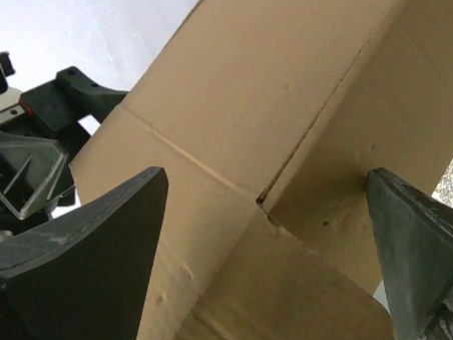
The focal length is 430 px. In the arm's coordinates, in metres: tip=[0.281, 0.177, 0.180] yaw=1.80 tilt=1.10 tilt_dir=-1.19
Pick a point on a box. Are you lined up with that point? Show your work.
Box: pixel (319, 78)
Spot straight below the gripper: (385, 113)
Offset right in the image ≈ -0.018 m
Offset up in the image ≈ 0.011 m
Image right, in the arm's axes = (cos(yaw), sin(yaw)) = (cos(1.80), sin(1.80)) = (-0.227, 0.974)
Image up, in the arm's axes = (-sin(yaw), cos(yaw)) = (-0.974, -0.227)
Move = offset right × image right + offset up × image up = -0.018 × (-0.227, 0.974) + 0.011 × (-0.974, -0.227) = (-0.007, -0.020) m
Goal = tip + move = (0.281, 0.177) + (-0.007, -0.020) = (0.274, 0.157) m
Length of the move = √((-0.007)² + (-0.020)²) = 0.021 m
Lined up (within 0.02 m)? 0.021 ≥ 0.02, so no
